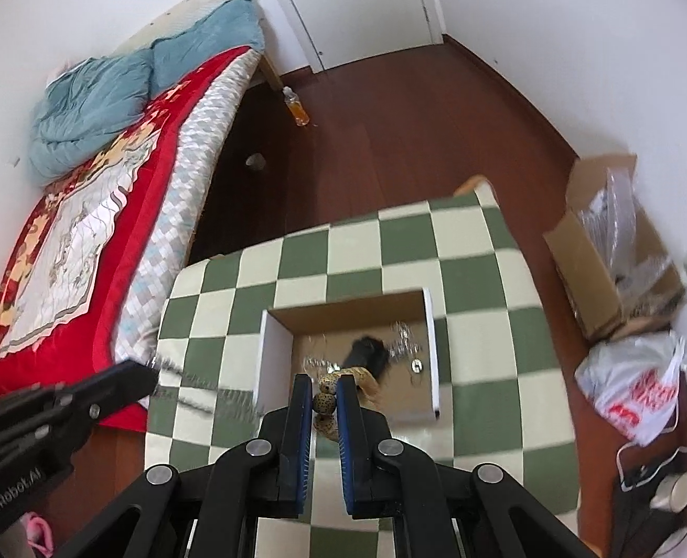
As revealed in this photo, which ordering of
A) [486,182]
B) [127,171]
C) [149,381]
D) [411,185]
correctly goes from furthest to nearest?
[411,185], [127,171], [486,182], [149,381]

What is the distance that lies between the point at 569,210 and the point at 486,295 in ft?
1.694

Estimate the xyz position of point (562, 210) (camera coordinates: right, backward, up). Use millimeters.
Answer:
(716, -863, 234)

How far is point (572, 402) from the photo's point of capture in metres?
0.591

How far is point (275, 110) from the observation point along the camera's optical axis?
5.674 ft

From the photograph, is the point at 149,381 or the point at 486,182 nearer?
the point at 149,381

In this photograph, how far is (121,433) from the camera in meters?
0.894

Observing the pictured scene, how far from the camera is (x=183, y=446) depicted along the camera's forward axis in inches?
14.29

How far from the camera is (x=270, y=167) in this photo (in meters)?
1.399

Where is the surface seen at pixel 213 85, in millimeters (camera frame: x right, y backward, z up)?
(-504, -1059, 792)

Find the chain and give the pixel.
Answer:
[200,406]

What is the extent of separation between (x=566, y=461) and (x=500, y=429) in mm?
88

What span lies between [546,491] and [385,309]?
268 mm

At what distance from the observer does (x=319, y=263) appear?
453 millimetres

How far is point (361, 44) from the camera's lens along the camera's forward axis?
1739 millimetres

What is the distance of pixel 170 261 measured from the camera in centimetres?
59.9

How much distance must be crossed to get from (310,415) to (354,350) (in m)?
0.229

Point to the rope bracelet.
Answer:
(326, 400)

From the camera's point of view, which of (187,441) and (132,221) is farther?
(132,221)
